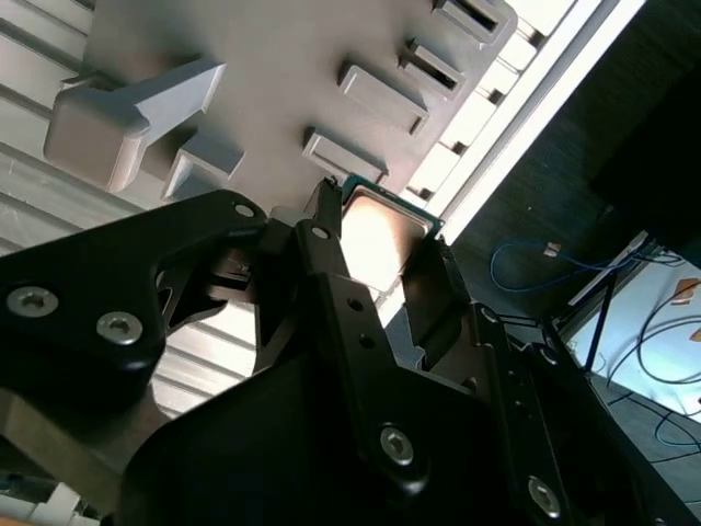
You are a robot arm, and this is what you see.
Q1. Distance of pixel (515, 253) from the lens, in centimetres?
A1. 134.0 cm

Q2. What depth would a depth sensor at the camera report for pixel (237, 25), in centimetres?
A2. 25.6 cm

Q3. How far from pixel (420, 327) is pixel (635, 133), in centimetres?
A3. 129.8 cm

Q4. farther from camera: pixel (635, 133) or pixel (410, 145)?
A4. pixel (635, 133)

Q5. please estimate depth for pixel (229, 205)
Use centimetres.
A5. 10.8 cm

